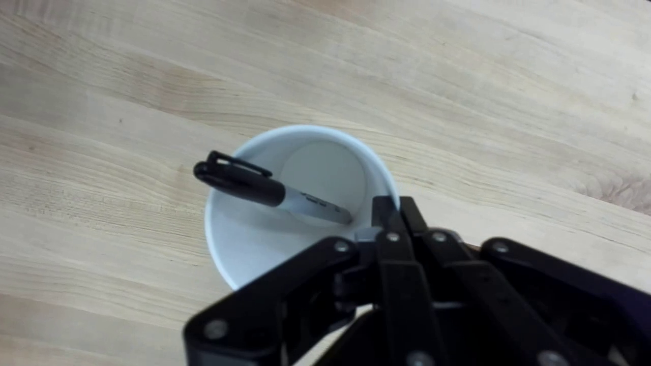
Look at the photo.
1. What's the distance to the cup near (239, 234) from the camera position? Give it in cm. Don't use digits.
nineteen centimetres
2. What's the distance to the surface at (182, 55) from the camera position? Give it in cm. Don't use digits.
thirty-three centimetres
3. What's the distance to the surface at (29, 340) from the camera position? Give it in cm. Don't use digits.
thirty-seven centimetres
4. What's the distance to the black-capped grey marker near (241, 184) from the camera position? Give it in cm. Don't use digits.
sixteen centimetres
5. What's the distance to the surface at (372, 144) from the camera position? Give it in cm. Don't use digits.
thirty-six centimetres
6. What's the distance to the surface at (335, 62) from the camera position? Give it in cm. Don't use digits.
thirty-four centimetres
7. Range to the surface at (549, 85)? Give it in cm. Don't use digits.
thirty-seven centimetres
